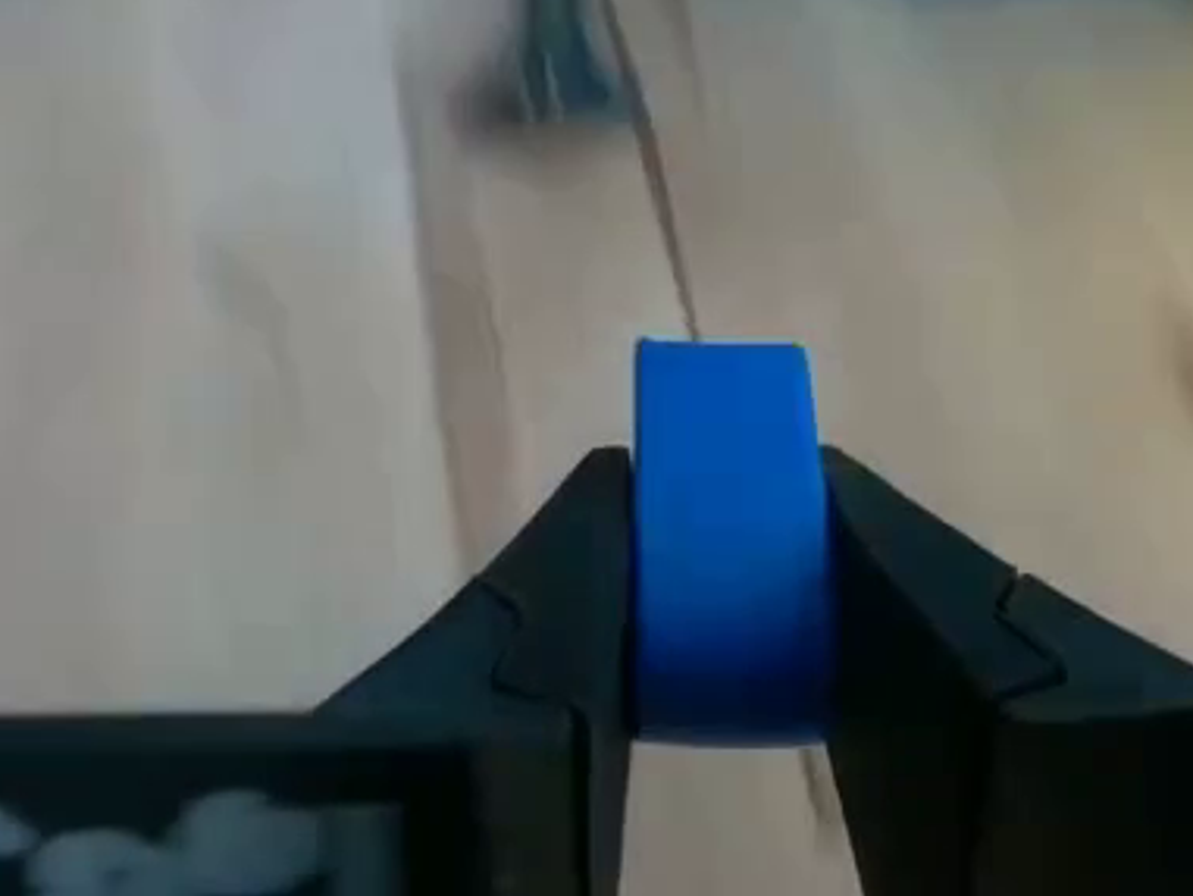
Input: Jaw opening for the blue tape roll at x=728, y=678 in inches?
Output: 0.7 inches
Input: Whats the length of the blue tape roll at x=728, y=678
Report lengths in inches.
Output: 1.4 inches
